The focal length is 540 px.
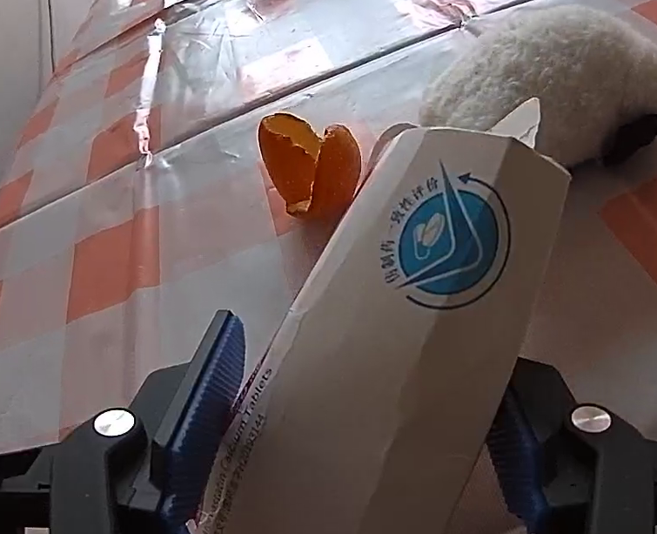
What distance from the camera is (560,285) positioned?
0.540ft

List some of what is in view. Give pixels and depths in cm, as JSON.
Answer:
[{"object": "orange peel", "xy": [310, 163], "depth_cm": 20.6}, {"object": "flattened white medicine box", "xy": [397, 359], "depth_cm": 9.0}, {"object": "white woolly plush toy", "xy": [553, 78], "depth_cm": 16.0}]

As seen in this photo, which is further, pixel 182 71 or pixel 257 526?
pixel 182 71

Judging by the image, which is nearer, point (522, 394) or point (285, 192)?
point (522, 394)

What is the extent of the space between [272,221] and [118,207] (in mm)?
103

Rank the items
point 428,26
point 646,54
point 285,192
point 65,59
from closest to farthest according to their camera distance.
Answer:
1. point 646,54
2. point 285,192
3. point 428,26
4. point 65,59

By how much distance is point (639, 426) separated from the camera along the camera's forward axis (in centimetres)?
12.8

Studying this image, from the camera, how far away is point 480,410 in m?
0.088

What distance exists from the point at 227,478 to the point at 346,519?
0.028 m

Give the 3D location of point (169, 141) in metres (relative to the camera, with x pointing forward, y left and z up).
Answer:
(0.302, 0.095, 0.072)

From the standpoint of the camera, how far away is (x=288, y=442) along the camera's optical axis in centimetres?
9.6

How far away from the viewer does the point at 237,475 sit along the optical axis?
0.333 feet

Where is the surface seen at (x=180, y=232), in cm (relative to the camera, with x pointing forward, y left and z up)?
(24.5, 7.0, 1.5)

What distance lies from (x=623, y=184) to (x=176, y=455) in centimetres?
17.7

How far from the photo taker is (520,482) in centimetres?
7.8

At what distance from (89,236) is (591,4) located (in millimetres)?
312

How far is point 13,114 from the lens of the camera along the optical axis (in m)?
0.662

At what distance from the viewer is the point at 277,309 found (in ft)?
0.652
